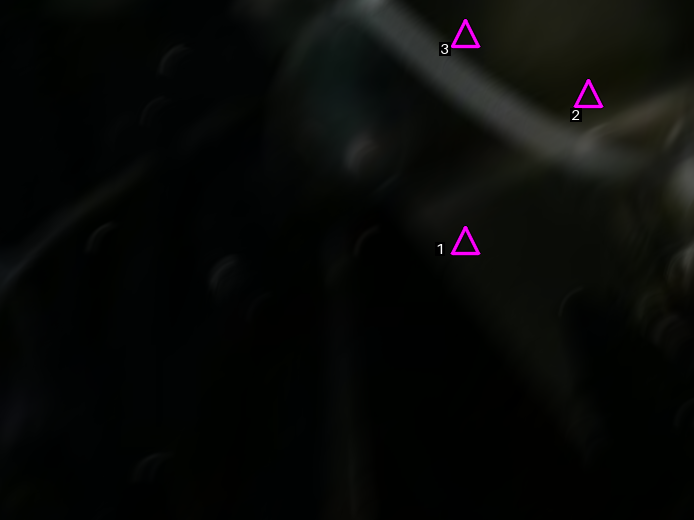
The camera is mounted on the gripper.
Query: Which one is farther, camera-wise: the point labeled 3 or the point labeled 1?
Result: The point labeled 1
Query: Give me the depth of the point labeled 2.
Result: 405 millimeters
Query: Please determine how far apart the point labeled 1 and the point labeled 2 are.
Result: 158 millimeters
